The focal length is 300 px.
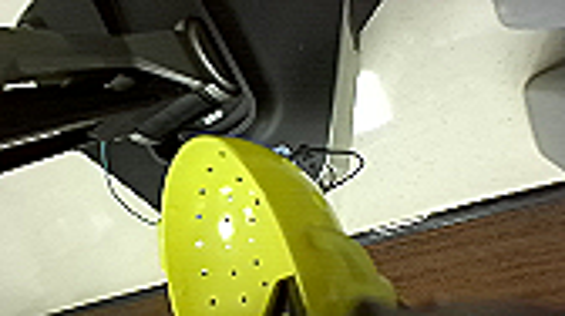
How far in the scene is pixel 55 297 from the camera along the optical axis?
1336 mm

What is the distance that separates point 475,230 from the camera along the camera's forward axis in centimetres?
74.3

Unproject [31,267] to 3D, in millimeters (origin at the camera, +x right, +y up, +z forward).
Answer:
(-1075, -472, 1305)

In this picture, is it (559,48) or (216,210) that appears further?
(559,48)

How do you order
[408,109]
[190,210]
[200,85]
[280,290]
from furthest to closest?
[408,109] > [200,85] > [190,210] > [280,290]

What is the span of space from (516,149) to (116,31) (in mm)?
854

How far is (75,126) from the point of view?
0.247m

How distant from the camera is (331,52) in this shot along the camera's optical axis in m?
0.413

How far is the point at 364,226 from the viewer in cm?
82.8

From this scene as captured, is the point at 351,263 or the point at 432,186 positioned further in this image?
the point at 432,186

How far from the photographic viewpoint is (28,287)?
1356 mm

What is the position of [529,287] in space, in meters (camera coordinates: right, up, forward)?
(0.607, -0.318, 0.743)

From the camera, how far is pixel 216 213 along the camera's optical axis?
0.213m

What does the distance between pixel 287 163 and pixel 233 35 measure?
33.6 centimetres

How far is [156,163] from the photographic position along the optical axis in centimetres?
56.0

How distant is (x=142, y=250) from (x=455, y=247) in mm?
1018

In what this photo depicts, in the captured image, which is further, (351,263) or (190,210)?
(190,210)

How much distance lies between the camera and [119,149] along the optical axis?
58.6cm

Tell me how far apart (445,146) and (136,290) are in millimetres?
1193

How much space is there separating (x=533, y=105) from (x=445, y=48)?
206 millimetres

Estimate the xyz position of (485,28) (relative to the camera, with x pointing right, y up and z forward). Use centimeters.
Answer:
(42.3, 26.9, 62.8)

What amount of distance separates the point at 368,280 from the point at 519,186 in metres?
0.747

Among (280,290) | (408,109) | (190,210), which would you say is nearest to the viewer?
(280,290)
